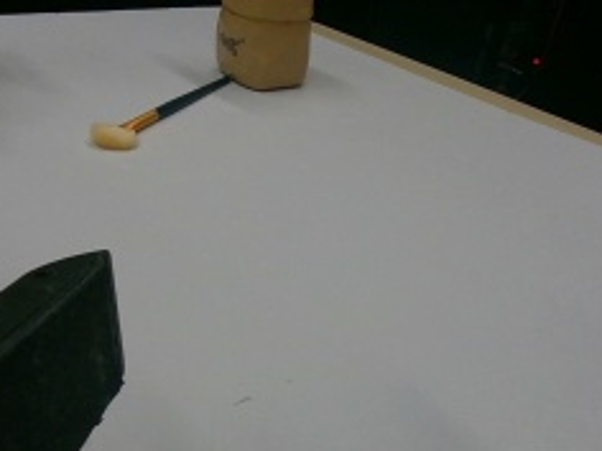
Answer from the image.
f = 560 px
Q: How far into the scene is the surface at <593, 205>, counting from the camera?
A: Approx. 0.349m
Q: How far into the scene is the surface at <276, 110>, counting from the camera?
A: Approx. 0.434m
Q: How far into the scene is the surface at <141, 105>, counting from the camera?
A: Approx. 0.415m
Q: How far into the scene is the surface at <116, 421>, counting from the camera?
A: Approx. 0.186m
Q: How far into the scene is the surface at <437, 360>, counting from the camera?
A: Approx. 0.221m
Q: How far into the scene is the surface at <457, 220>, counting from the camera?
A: Approx. 0.319m
